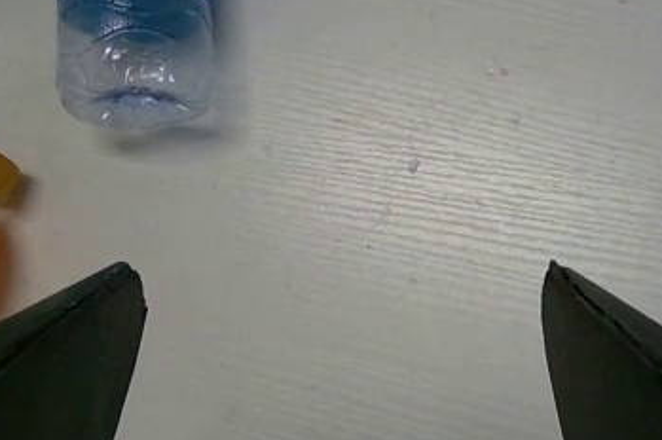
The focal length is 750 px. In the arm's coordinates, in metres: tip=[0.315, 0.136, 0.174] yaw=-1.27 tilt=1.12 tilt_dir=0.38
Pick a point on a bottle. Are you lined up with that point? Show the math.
Bottle: at (133, 71)
Where the gripper would land if lowered vertically: (425, 330)
Offset right in the image ~ -0.107 m
Offset up in the image ~ 0.096 m
Image right, in the arm's axes = (cos(yaw), sin(yaw)) = (cos(-1.27), sin(-1.27)) = (0.296, -0.955)
Image up, in the arm's axes = (-sin(yaw), cos(yaw)) = (0.955, 0.296)
Move = offset right * image right + offset up * image up = -0.107 * (0.296, -0.955) + 0.096 * (0.955, 0.296) = (0.060, 0.131) m
Target = tip + move = (0.315, 0.136) + (0.060, 0.131) = (0.375, 0.267) m
Distance to move = sqrt(0.060**2 + 0.131**2) = 0.144 m
Lined up (within 0.02 m)? 0.144 >= 0.02, so no
